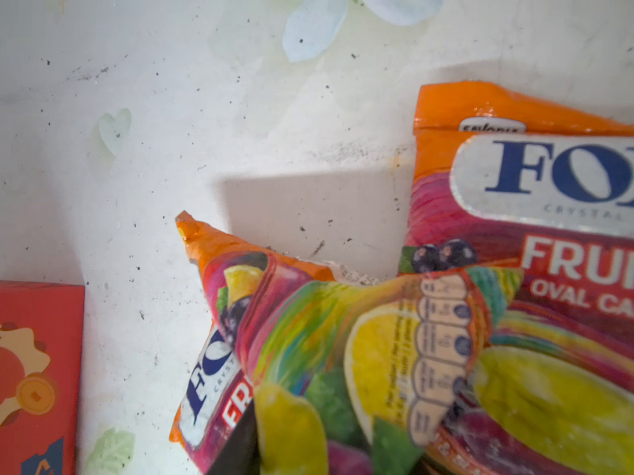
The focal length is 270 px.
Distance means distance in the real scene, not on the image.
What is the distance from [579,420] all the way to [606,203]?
0.064 meters

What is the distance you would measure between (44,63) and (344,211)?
0.963ft

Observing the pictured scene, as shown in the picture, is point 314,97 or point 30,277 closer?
point 314,97

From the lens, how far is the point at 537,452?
8.5 centimetres

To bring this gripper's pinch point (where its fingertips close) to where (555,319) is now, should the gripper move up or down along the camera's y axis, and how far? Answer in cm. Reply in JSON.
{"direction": "up", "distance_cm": 3.0}

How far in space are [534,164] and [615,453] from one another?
8.7 cm

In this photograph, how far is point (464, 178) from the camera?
0.338ft

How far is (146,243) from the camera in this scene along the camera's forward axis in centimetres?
18.6

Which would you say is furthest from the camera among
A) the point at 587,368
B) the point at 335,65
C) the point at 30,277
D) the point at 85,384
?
the point at 30,277

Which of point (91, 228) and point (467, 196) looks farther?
point (91, 228)

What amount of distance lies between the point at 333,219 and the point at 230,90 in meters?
0.106

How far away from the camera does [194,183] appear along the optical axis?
17.8 centimetres

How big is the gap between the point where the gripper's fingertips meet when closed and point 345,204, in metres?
0.092

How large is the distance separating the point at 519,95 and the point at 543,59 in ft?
0.126

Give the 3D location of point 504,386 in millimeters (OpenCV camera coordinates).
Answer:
(66, 49, 90)

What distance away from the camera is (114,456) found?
0.590 ft

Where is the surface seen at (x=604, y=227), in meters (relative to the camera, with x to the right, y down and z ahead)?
(0.090, -0.003, 0.083)

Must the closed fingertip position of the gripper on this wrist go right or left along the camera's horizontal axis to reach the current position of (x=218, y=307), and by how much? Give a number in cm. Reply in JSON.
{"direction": "left", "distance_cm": 3.4}

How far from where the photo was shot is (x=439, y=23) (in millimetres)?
141

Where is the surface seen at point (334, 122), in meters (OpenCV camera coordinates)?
(0.010, -0.060, 0.153)

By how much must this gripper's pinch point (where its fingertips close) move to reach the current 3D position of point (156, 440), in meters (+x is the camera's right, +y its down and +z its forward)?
(-0.106, 0.071, 0.079)

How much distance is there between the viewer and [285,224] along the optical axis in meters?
0.156

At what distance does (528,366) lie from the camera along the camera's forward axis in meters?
0.088

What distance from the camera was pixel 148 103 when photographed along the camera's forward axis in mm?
197

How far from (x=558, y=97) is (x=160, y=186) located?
22.8 centimetres

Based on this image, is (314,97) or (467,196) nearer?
(467,196)

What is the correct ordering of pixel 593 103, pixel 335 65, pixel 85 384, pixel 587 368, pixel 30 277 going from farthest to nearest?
pixel 30 277 > pixel 85 384 > pixel 335 65 > pixel 593 103 > pixel 587 368
